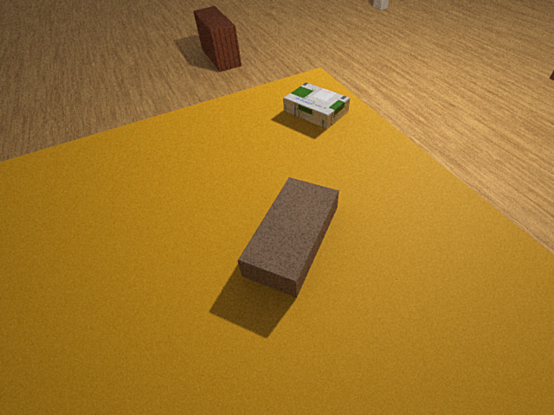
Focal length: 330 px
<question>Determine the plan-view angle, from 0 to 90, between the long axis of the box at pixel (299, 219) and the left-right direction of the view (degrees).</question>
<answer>65 degrees</answer>
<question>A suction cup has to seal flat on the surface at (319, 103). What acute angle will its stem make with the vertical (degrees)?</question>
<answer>0 degrees</answer>
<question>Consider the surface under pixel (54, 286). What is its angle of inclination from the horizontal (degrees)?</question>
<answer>0 degrees</answer>
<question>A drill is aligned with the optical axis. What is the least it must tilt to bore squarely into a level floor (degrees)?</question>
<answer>41 degrees</answer>
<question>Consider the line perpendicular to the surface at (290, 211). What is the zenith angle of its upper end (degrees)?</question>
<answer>0 degrees</answer>
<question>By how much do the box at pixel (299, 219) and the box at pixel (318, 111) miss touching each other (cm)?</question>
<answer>11.0 centimeters</answer>
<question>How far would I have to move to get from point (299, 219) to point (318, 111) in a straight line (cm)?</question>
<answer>16.2 centimeters</answer>
